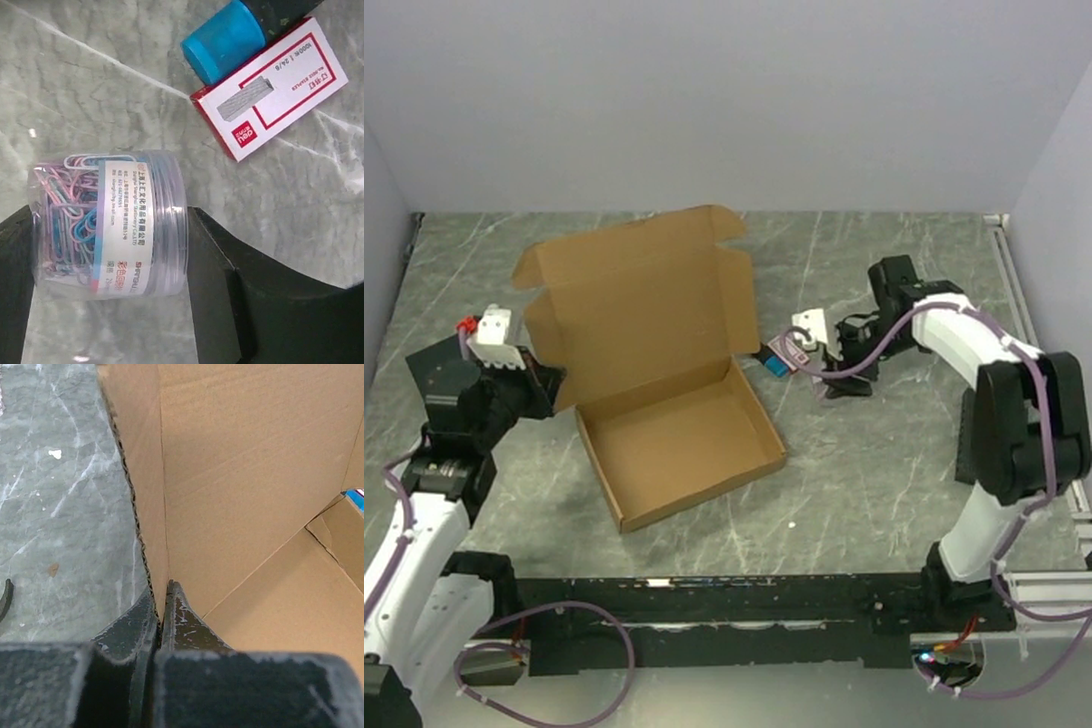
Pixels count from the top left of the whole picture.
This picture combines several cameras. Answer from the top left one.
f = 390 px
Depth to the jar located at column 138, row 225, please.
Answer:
About 13.6 cm from the camera.
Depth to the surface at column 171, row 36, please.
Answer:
About 19.1 cm from the camera.
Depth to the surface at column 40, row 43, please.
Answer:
About 17.6 cm from the camera.
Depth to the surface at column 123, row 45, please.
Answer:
About 18.6 cm from the camera.
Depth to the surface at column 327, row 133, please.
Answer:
About 22.4 cm from the camera.
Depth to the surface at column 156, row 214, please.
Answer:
About 13.9 cm from the camera.
